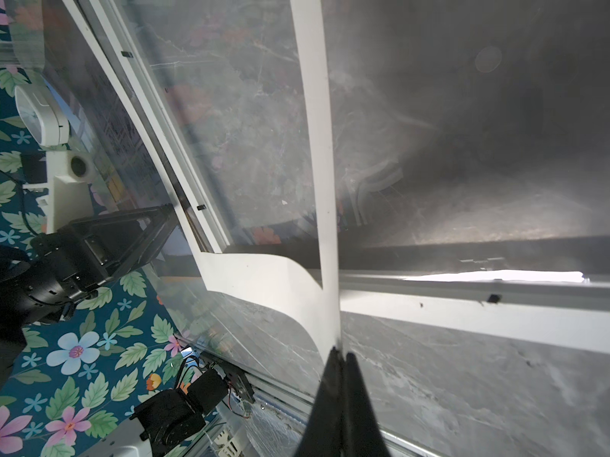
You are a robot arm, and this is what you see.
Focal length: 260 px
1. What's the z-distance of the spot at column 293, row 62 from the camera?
15.0 centimeters
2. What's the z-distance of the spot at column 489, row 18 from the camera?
8.3 centimeters
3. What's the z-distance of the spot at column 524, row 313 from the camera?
9.6 centimeters
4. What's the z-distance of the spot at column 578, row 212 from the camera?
8.5 centimeters
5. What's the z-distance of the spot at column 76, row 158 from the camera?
29.8 centimeters
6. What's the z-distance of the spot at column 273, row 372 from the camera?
39.5 centimeters
